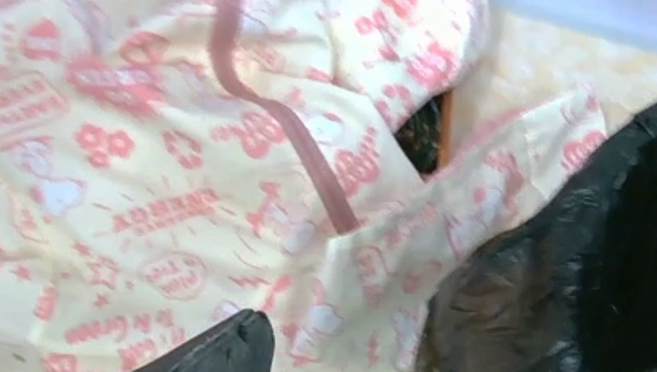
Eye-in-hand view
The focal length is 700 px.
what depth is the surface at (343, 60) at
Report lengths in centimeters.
49.4 centimeters
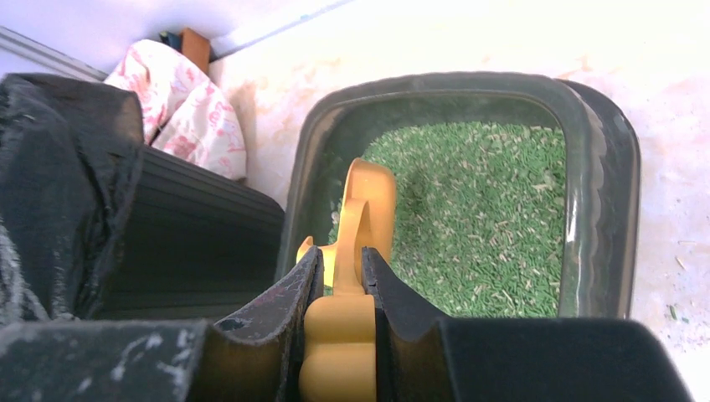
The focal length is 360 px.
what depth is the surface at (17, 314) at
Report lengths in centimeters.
19.8 centimeters
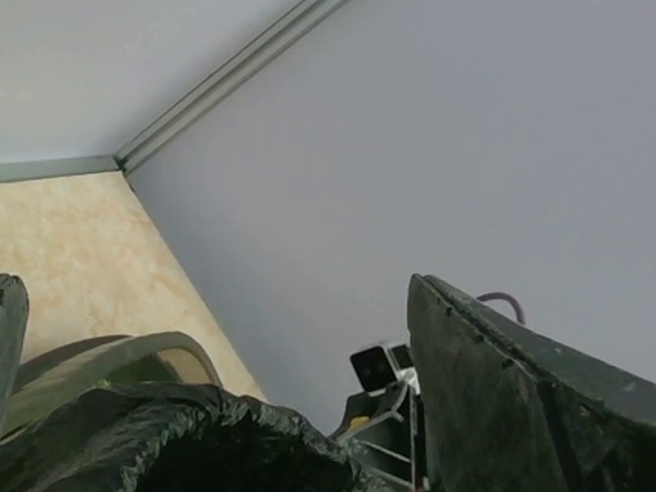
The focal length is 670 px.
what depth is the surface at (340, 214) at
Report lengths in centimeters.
88.2 centimeters
